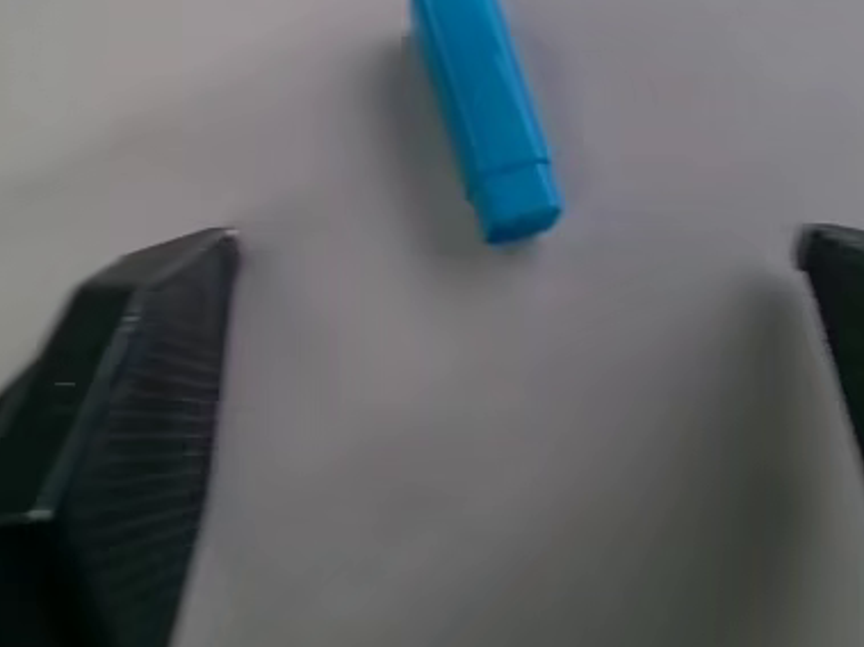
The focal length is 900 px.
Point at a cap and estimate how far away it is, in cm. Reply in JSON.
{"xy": [479, 101], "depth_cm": 10.7}
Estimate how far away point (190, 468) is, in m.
0.083
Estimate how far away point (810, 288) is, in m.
0.106
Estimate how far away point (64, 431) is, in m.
0.061
